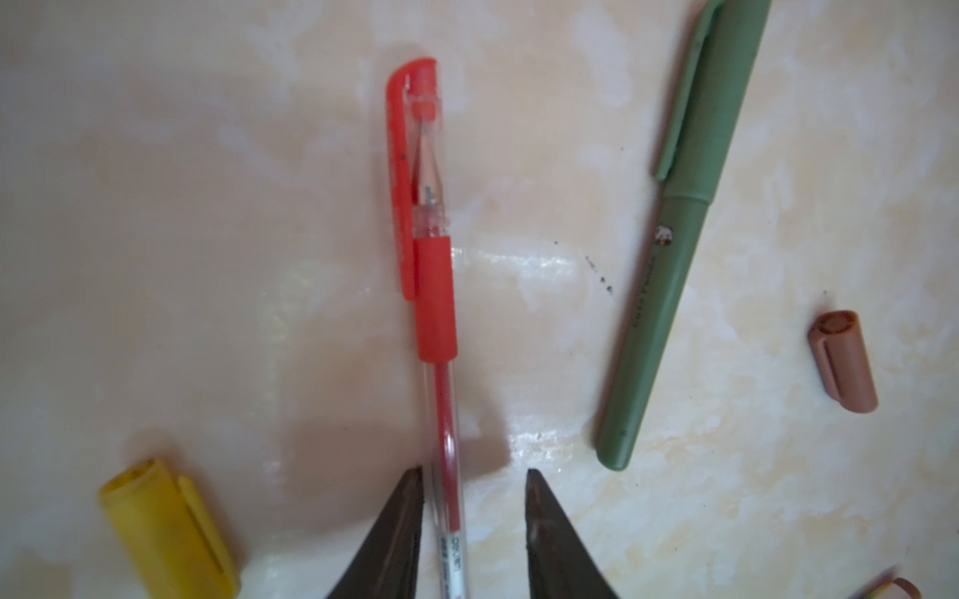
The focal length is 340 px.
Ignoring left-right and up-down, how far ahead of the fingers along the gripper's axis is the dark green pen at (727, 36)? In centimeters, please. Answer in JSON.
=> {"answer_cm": 5.0}
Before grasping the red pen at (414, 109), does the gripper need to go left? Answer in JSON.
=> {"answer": true}
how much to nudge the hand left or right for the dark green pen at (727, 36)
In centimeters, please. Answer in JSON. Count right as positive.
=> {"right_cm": 7.0}
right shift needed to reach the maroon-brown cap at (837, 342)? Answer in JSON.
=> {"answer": true}
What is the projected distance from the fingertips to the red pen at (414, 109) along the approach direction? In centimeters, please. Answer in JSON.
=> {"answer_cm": 2.8}
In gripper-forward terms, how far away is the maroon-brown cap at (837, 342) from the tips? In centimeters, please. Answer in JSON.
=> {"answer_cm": 4.2}
